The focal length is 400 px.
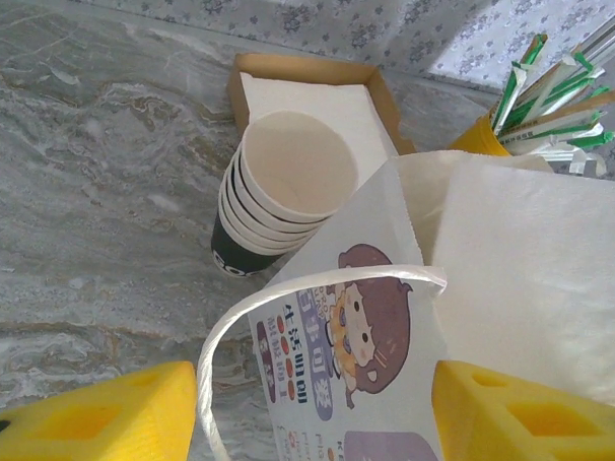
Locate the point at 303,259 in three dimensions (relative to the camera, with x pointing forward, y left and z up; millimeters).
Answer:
(268, 2, -19)

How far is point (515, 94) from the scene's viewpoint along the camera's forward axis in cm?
46.4

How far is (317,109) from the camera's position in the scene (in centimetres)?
52.6

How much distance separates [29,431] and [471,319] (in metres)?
0.139

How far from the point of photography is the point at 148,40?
1.642ft

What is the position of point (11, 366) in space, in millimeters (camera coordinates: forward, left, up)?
(310, 234, -107)

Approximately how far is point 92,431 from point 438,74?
2.612 ft

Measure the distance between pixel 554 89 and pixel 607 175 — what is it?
1.082 feet

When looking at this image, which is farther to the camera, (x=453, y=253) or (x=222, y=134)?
(x=222, y=134)

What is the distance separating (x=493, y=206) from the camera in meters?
0.159

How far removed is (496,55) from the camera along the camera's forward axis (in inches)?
28.29

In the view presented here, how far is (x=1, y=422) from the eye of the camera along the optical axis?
64 mm

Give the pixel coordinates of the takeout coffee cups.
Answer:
(283, 188)

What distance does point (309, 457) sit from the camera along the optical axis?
0.279 m

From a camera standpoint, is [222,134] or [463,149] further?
[463,149]

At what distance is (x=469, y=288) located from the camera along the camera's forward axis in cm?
15.3

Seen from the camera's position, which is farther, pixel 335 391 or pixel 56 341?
pixel 56 341

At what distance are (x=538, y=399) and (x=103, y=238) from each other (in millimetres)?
390
